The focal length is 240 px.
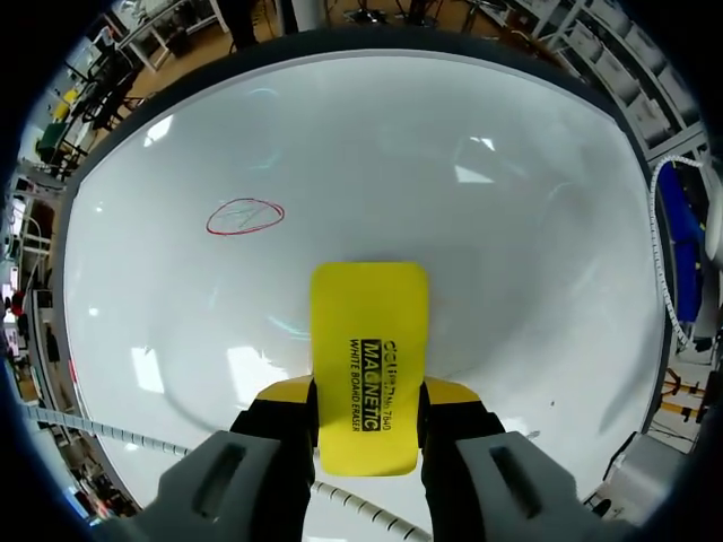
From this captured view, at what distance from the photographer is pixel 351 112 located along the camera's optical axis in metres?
0.130

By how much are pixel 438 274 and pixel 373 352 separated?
5.9 centimetres

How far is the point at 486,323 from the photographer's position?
12.1cm

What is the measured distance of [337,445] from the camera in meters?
0.084

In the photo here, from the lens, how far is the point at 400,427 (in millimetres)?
85

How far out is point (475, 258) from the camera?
4.88 inches

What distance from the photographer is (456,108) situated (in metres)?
0.131

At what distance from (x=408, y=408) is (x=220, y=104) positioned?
24.6cm

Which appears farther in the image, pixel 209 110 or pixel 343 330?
pixel 209 110

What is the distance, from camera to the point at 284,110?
0.130m

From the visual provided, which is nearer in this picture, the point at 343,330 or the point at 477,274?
the point at 343,330

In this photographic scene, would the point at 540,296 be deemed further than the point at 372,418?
Yes

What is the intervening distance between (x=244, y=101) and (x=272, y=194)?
0.100 m

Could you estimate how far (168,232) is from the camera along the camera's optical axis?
0.124 m

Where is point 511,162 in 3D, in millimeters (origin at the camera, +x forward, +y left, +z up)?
(129, -99, 79)

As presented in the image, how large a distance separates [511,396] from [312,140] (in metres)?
0.205

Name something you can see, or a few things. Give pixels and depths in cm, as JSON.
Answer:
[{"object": "eraser", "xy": [371, 360], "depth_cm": 8.7}]

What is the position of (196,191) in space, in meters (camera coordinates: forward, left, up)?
(0.126, 0.119, 0.059)
